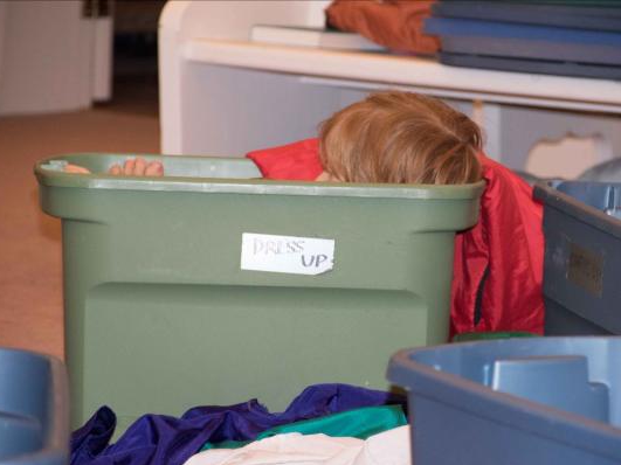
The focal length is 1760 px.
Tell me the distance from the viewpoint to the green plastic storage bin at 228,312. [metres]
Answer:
2.235
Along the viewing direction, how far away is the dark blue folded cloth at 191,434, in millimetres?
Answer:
2119
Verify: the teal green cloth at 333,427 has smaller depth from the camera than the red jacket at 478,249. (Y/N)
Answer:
Y.
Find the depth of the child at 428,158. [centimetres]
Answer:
234.6
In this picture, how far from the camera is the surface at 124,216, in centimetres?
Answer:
220.2
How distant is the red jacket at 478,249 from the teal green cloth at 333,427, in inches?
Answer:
19.0
